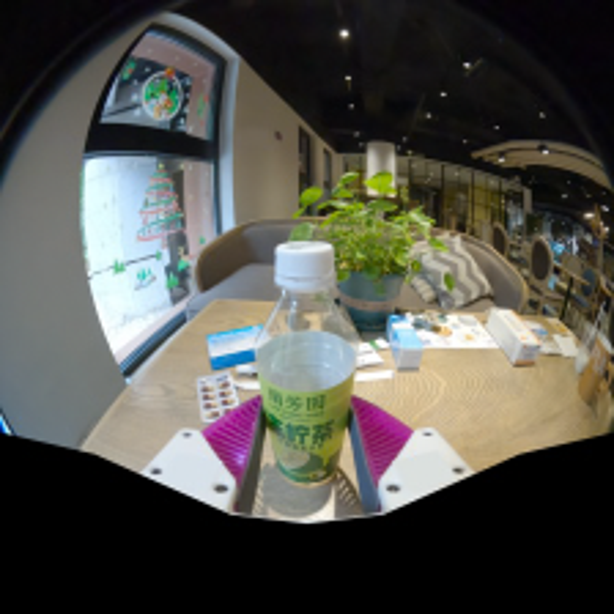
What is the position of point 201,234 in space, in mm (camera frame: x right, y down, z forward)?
(-719, -480, 1447)

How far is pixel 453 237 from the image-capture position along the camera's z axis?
4.103 ft

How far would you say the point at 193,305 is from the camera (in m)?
1.035

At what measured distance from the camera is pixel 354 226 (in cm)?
38.2

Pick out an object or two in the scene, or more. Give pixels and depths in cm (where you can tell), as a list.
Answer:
- blue pack (239, 346): 36.7 cm
- water bottle (305, 371)
- potted plant (365, 228): 38.1 cm
- wooden table (481, 407): 25.5 cm

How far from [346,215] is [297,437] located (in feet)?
1.162

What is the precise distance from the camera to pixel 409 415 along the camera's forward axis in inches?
10.56

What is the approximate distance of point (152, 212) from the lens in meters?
0.963

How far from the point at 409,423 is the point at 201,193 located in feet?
5.458

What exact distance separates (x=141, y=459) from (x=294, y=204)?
339.2 cm

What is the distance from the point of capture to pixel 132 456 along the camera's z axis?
0.180 meters

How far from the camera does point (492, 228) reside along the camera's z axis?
2290 millimetres

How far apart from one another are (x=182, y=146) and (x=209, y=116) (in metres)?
0.452

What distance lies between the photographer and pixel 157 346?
1045 millimetres

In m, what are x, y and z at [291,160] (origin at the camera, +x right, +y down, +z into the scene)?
(-0.224, -1.960, 2.798)

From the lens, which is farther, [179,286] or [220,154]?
[220,154]

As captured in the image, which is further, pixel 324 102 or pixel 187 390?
pixel 324 102

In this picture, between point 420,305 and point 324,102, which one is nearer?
point 420,305
